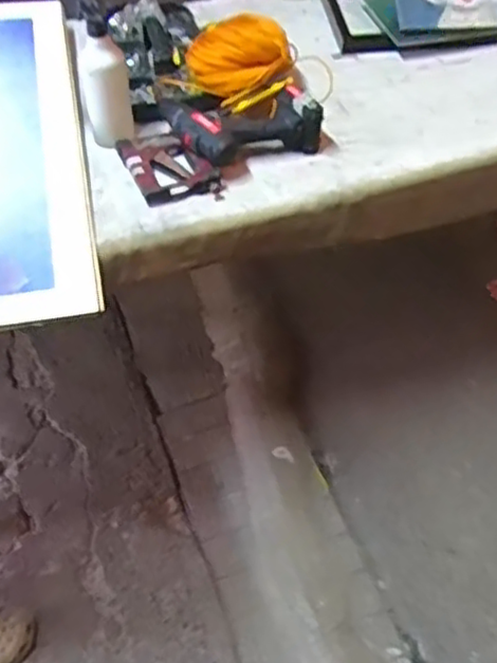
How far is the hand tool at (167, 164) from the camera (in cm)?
115.2
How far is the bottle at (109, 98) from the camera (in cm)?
114.7
